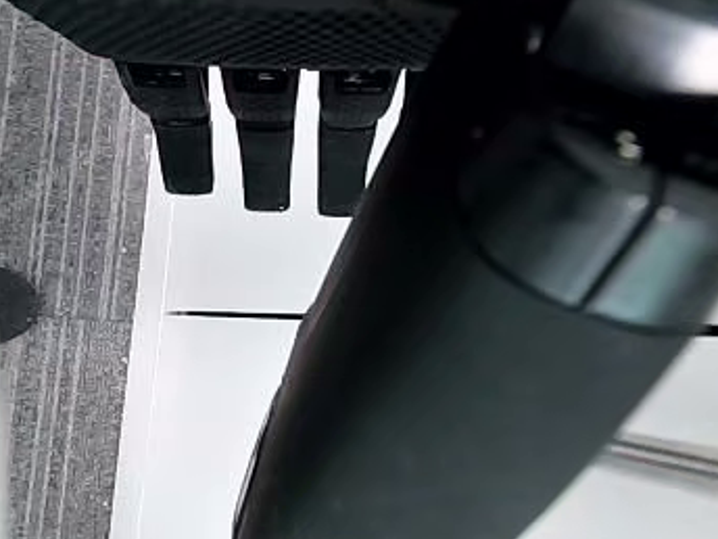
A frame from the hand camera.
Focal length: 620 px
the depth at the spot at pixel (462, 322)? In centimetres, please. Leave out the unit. 5.4
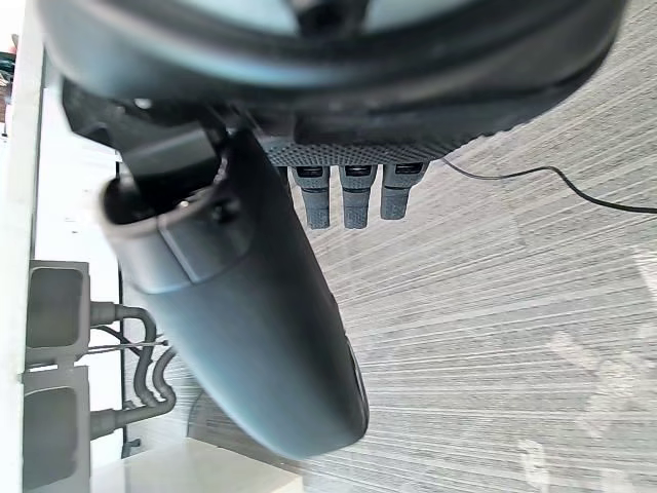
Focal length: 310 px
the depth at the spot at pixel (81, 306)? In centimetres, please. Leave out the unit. 85.9
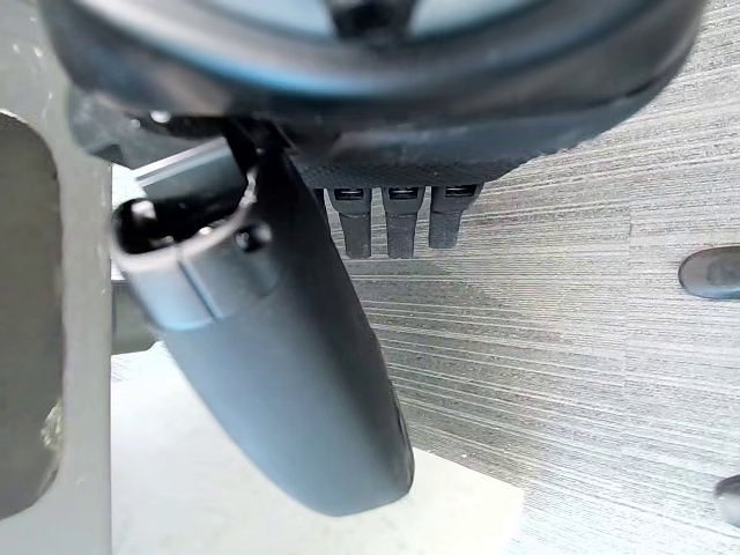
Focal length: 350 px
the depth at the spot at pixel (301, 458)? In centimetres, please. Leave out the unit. 6.4
